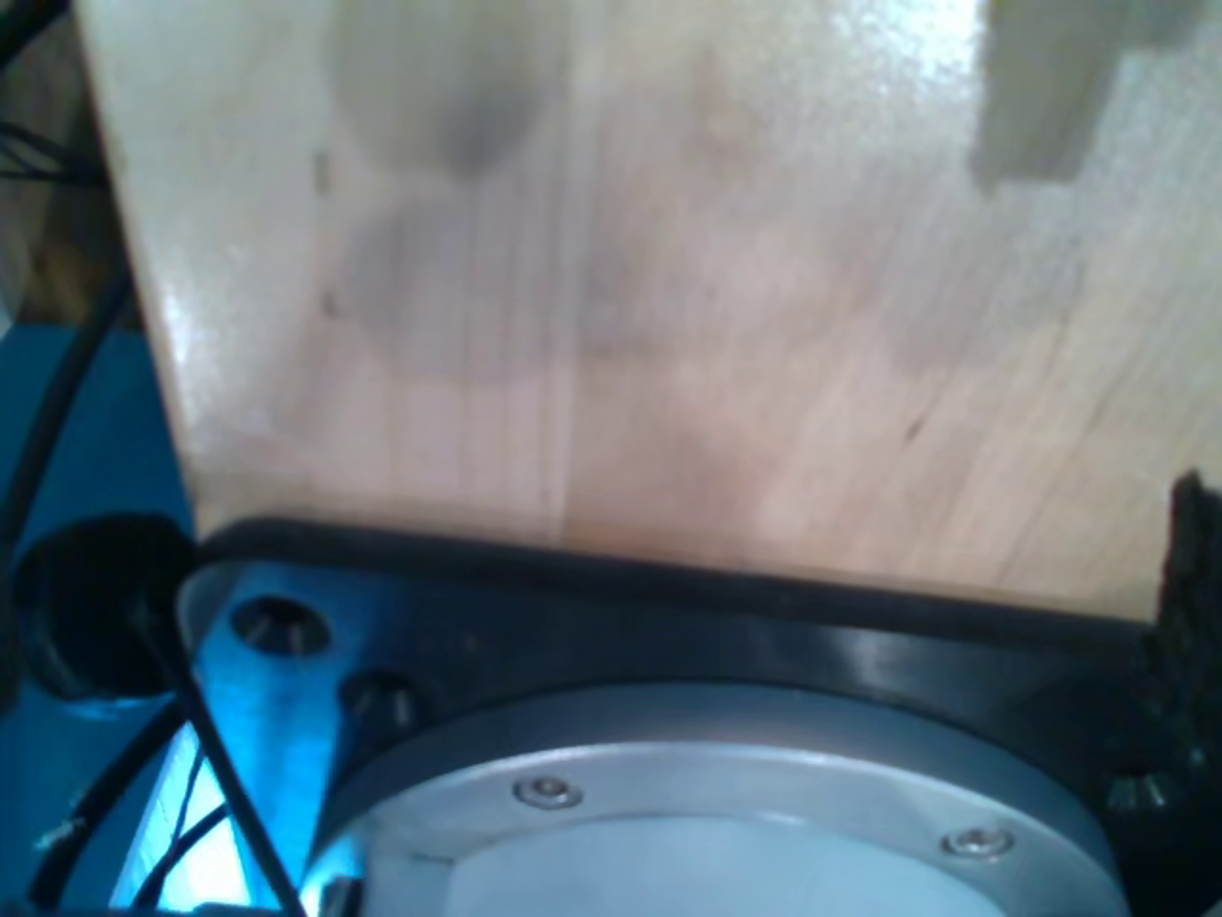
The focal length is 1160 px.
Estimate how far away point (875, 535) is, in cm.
12.9
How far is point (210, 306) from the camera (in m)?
0.113
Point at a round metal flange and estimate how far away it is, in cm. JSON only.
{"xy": [722, 784], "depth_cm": 13.8}
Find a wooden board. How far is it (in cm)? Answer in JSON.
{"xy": [808, 287], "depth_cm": 10.7}
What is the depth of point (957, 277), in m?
0.105
